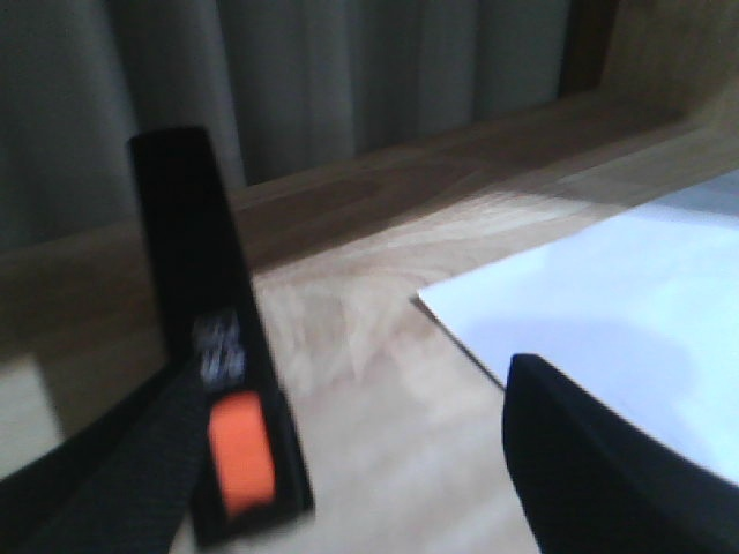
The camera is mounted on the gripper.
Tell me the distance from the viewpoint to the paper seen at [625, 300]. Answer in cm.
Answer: 29.7 cm
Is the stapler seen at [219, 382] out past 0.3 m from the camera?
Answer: nope
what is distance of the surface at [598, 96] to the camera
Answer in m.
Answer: 0.517 m
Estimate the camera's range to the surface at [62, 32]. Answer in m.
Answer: 0.336 m
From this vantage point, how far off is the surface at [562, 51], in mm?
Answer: 516 mm
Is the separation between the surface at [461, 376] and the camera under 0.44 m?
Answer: yep
